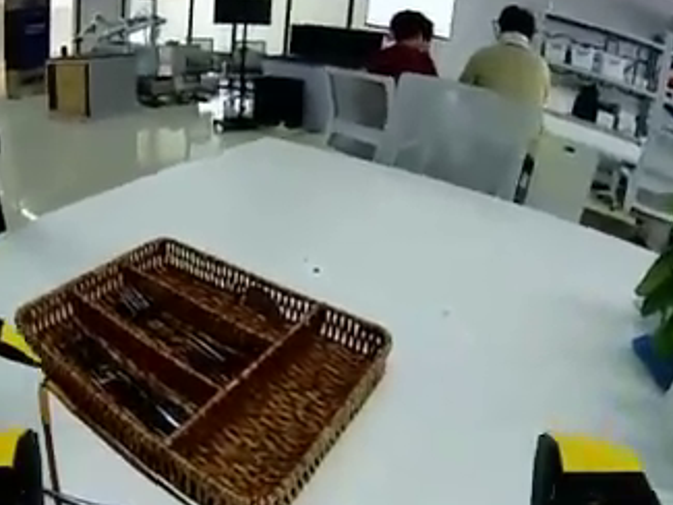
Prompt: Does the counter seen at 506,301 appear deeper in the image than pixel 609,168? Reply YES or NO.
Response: NO

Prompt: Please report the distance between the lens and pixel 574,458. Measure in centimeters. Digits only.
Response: 8.3

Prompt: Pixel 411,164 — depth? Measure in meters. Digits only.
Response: 1.289

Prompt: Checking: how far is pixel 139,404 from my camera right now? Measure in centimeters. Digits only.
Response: 37.5

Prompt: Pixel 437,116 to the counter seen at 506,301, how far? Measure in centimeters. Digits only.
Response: 75.9

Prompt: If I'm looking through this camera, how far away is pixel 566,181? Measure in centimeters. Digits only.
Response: 249.1

